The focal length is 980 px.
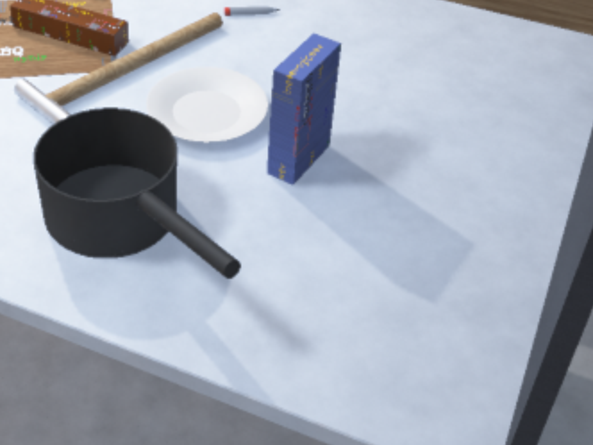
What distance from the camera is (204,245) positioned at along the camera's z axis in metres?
1.01

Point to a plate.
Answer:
[208,104]

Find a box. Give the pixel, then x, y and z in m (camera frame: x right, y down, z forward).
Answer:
[302, 108], at (0.007, -0.138, 1.174)

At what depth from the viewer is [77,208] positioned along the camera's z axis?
1085 mm

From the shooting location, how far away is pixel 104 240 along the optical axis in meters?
1.12

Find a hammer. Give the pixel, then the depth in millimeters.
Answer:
(111, 70), 1368 millimeters

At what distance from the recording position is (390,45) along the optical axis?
1.49 m

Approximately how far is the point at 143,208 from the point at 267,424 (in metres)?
0.93

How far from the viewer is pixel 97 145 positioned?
4.023 feet

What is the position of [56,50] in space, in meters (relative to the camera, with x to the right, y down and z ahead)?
(-0.360, -0.257, 1.431)

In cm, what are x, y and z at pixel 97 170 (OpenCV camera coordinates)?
(-25.7, -6.7, 124.4)

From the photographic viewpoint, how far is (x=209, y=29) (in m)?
1.47

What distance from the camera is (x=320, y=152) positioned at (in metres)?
1.29

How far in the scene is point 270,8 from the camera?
153.0cm
